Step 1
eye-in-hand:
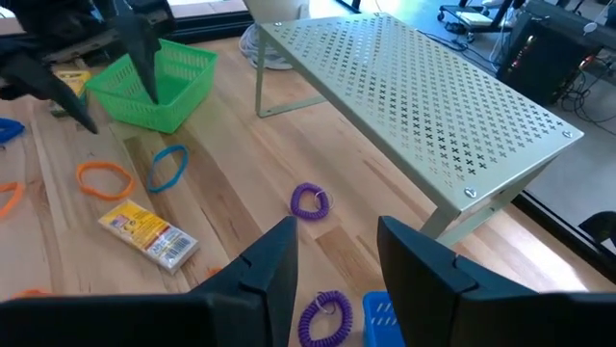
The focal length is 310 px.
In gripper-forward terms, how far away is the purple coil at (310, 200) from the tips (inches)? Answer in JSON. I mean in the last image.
{"estimate_in": 9.8}

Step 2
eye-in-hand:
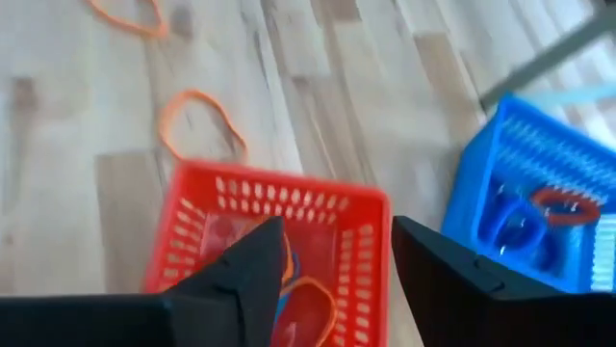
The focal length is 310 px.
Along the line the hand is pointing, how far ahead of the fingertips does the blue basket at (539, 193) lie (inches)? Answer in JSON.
{"estimate_in": 5.2}

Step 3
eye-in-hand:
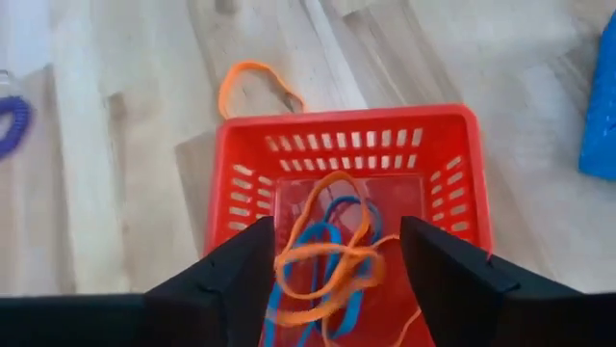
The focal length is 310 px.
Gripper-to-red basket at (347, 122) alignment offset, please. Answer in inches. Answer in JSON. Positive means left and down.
{"left_in": -0.1, "down_in": -1.1}

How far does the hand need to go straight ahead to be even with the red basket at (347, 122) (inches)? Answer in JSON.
{"estimate_in": 1.5}

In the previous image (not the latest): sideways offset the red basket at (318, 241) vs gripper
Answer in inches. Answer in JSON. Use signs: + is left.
{"left_in": 0.3}

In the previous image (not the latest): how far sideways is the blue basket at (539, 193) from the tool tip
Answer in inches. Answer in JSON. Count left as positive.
{"left_in": -6.7}

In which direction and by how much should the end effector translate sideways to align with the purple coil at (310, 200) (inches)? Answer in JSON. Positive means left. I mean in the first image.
{"left_in": 0.6}

